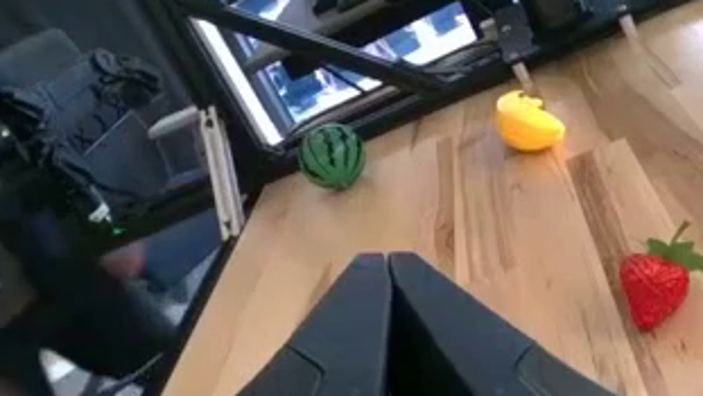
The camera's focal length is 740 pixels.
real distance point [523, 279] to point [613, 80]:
26.1 cm
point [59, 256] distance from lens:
87.3 cm
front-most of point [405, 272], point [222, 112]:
point [405, 272]
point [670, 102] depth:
54.2 cm
